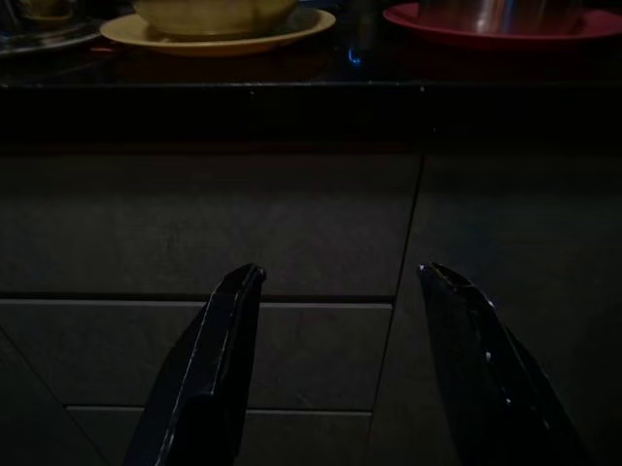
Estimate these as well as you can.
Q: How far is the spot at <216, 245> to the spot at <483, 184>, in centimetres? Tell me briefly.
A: About 24.1cm apart.
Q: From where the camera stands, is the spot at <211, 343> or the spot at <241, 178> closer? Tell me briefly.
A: Closer: the spot at <211, 343>
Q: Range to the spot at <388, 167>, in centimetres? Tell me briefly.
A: Depth: 31.9cm.
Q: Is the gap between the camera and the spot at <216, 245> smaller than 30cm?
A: nope
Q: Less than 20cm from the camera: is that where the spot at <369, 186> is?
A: nope
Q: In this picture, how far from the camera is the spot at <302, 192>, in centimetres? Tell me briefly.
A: Roughly 33.5cm from the viewpoint.
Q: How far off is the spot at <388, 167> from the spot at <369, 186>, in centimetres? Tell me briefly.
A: Roughly 2.3cm.
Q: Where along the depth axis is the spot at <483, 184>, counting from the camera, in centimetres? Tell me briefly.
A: 32.8cm or so.
